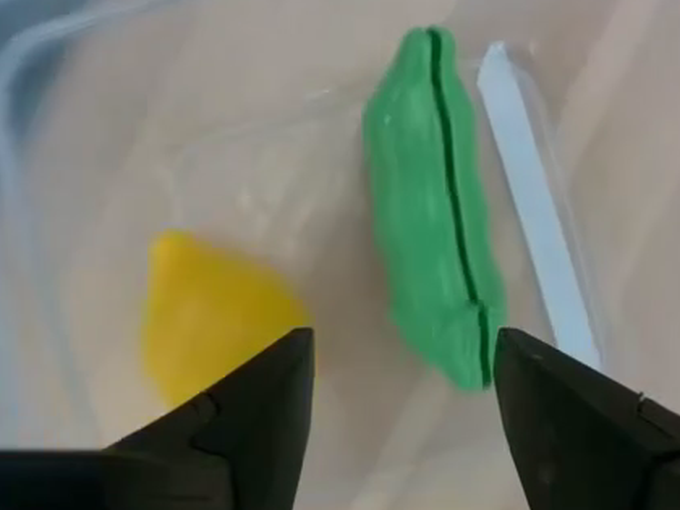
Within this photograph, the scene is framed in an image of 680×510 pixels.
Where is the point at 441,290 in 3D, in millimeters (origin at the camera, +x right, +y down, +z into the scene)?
(26, 9, 134)

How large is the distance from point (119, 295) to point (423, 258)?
9.4 cm

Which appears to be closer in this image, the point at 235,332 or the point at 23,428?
the point at 235,332

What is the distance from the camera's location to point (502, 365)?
0.096 m

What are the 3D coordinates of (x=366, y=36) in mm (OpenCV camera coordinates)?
(8, -68, 163)

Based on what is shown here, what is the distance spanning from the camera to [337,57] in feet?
0.536

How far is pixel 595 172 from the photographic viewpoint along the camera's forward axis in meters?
0.165

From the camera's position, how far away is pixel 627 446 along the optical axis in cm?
5.8

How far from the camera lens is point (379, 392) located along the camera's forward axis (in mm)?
164

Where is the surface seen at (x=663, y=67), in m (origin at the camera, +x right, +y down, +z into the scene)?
(0.105, -0.061, 0.165)

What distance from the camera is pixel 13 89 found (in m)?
0.161

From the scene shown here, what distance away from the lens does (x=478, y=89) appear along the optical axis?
0.538 ft

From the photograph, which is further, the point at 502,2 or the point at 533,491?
the point at 502,2

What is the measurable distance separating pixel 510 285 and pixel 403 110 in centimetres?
6.8

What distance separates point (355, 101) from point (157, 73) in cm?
6.1

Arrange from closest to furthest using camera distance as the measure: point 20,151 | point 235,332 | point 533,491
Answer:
point 533,491 < point 235,332 < point 20,151

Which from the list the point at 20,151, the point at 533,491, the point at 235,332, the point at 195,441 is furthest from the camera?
the point at 20,151

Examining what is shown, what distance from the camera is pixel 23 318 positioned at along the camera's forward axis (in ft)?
0.530

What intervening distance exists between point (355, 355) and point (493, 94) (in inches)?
3.65

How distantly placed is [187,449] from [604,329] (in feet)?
0.483

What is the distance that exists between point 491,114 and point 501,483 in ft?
0.387

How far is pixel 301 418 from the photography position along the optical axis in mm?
84

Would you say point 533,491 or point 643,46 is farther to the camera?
point 643,46
